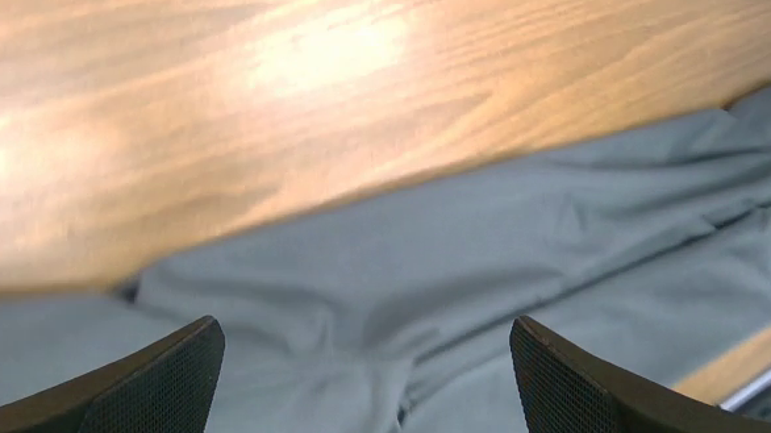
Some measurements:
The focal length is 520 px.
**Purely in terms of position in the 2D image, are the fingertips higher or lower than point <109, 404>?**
higher

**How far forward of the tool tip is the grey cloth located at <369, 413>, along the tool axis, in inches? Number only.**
1.8

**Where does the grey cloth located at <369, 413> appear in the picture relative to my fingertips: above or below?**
below

